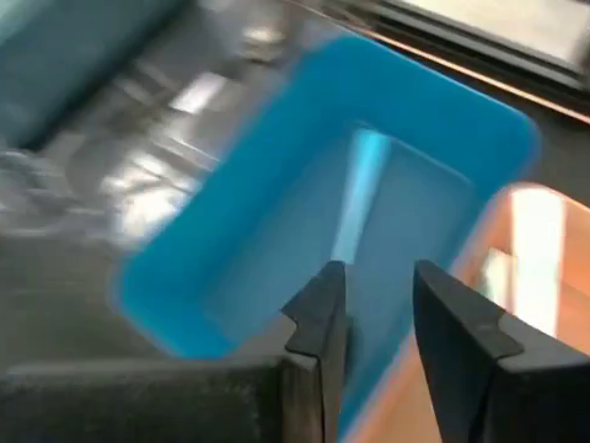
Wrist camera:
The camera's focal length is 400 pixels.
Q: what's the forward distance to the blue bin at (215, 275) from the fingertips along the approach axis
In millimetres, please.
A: About 120 millimetres.
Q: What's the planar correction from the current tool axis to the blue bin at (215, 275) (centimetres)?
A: The gripper should go 8.5 centimetres left and 6.0 centimetres down.
